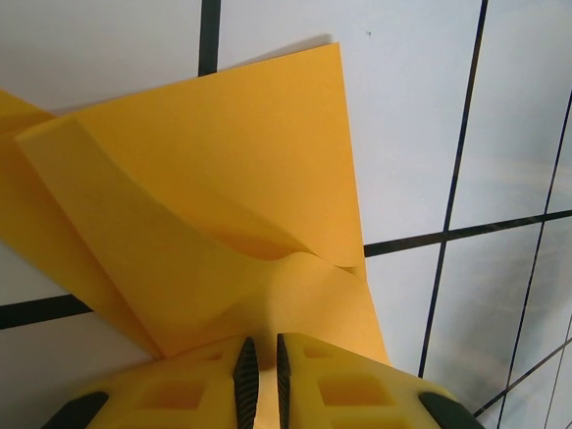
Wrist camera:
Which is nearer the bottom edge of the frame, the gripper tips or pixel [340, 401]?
pixel [340, 401]
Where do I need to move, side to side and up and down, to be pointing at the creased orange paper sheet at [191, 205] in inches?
left 0.5 / up 1.5
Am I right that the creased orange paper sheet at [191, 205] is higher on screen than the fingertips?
yes
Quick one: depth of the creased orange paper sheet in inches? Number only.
3.0
